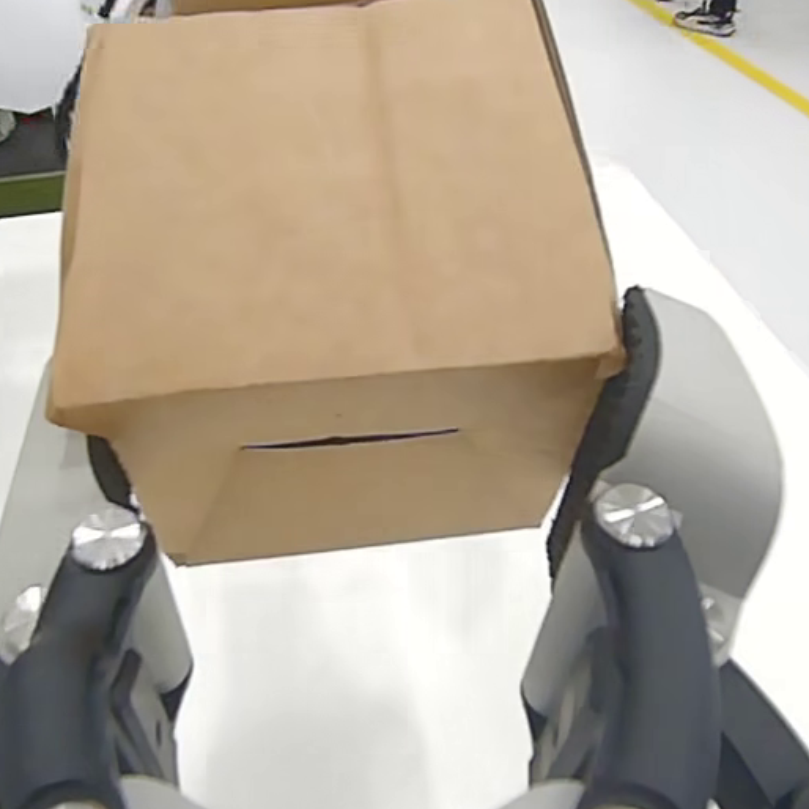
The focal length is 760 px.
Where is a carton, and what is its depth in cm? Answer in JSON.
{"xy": [326, 210], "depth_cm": 9.8}
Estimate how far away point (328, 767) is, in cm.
31.1
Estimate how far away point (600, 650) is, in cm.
7.5
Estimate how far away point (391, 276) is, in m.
0.095
